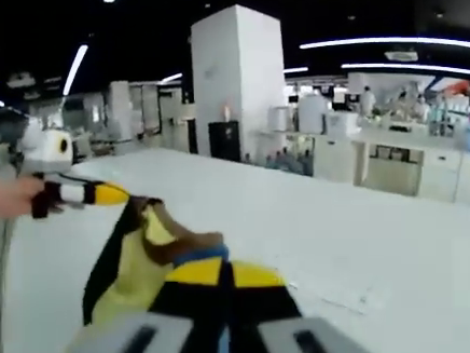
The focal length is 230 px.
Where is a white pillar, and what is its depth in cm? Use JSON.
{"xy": [236, 42], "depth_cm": 274.1}
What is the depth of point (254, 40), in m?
2.89
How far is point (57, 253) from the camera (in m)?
0.47
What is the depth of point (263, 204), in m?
0.76
